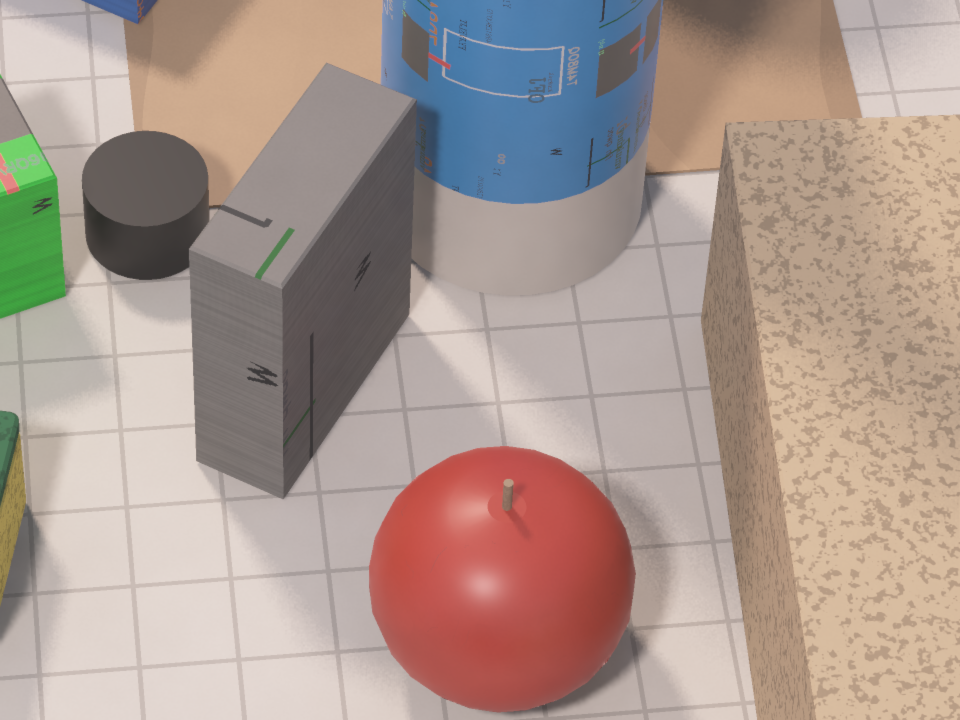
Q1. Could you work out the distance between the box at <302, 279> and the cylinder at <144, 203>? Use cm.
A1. About 10.5 cm.

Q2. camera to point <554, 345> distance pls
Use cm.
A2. Roughly 111.9 cm from the viewpoint.

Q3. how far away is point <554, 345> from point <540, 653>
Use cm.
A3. They're about 14.0 cm apart.

